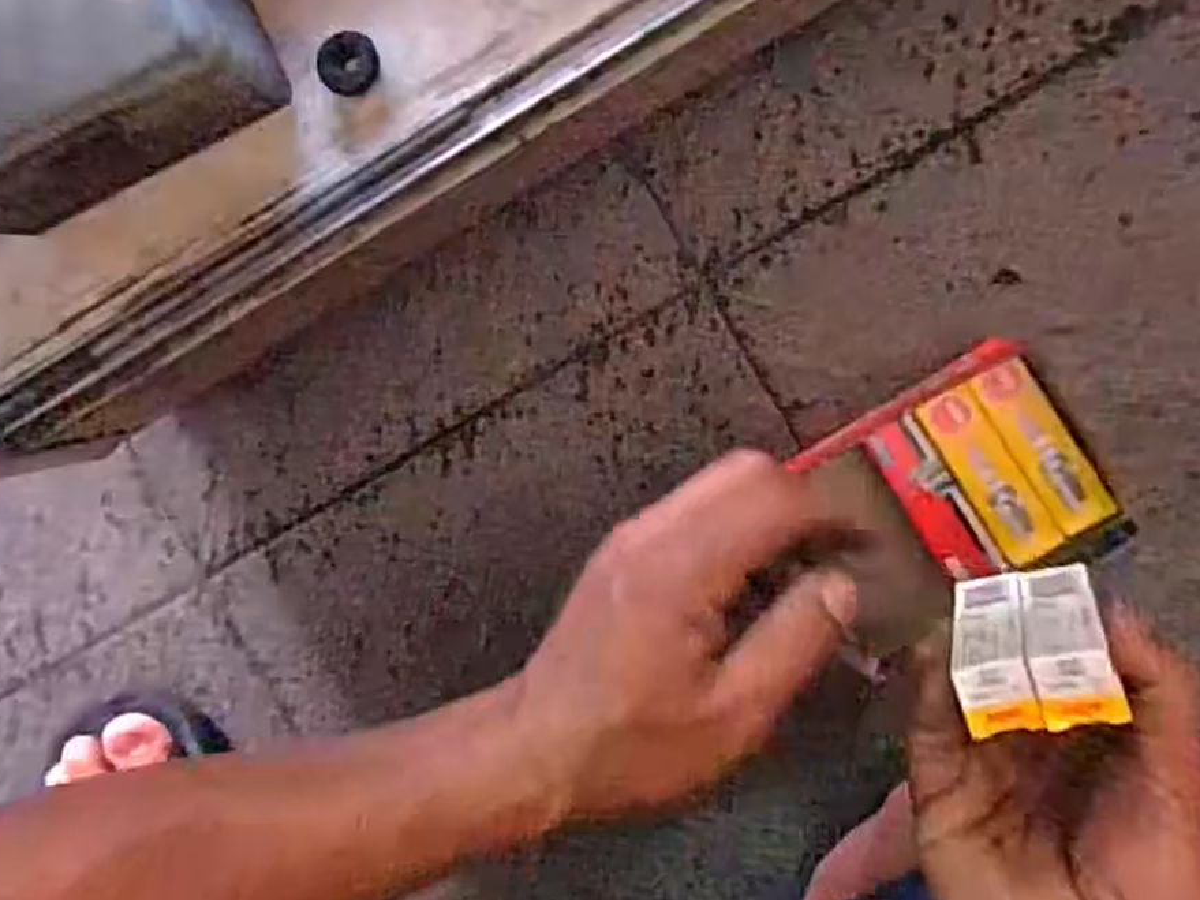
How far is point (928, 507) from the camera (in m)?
0.45
